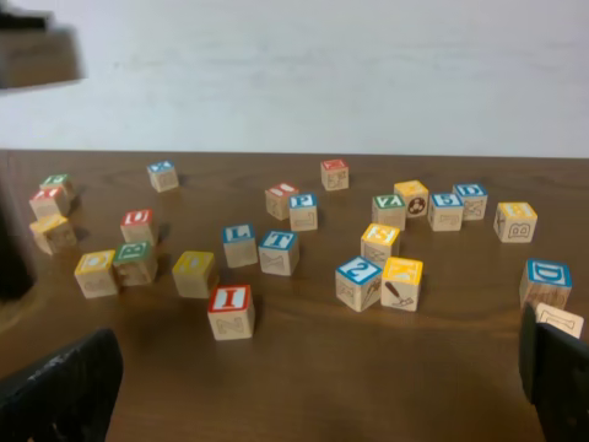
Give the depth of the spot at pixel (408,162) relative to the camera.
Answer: 566 mm
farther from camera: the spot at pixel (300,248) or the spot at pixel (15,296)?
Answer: the spot at pixel (300,248)
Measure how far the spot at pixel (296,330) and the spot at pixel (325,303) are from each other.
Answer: 38 mm
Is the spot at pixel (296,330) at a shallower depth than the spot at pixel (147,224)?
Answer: yes
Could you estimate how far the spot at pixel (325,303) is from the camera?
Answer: 343 mm
